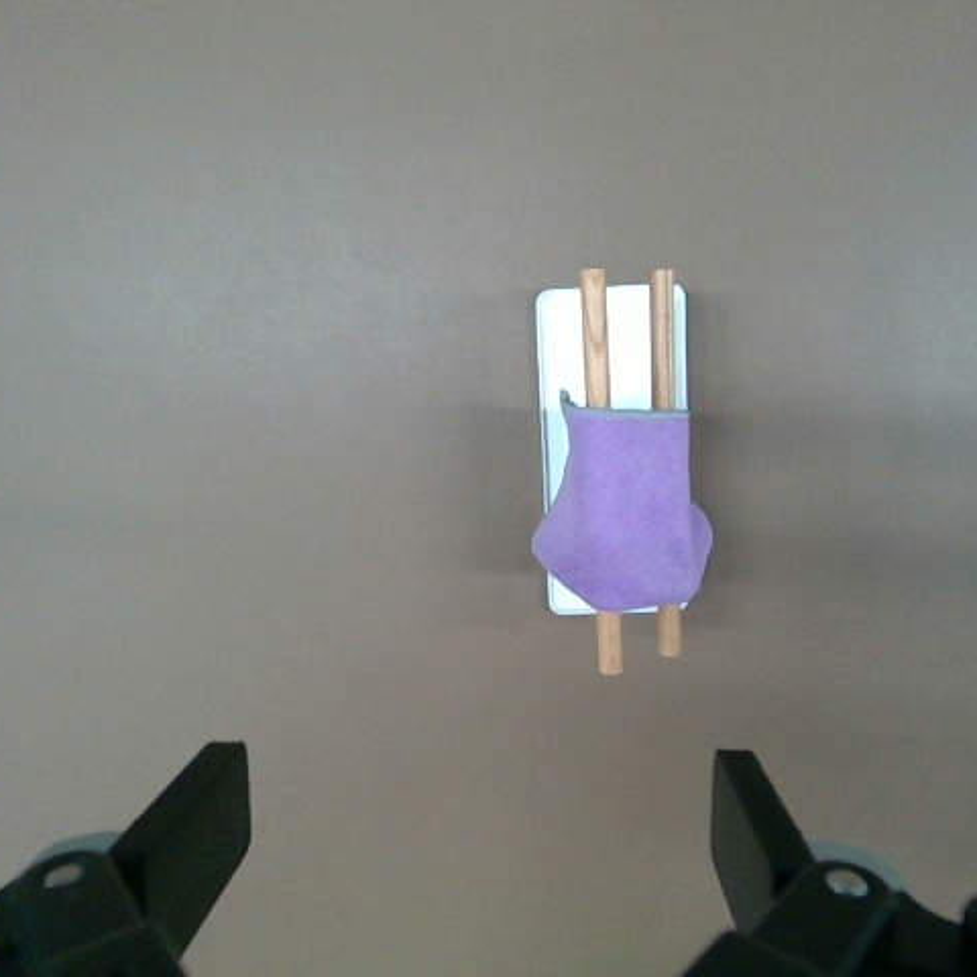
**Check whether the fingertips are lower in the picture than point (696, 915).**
no

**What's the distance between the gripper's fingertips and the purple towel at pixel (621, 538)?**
around 12 inches

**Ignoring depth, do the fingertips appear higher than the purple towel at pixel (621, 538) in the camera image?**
no

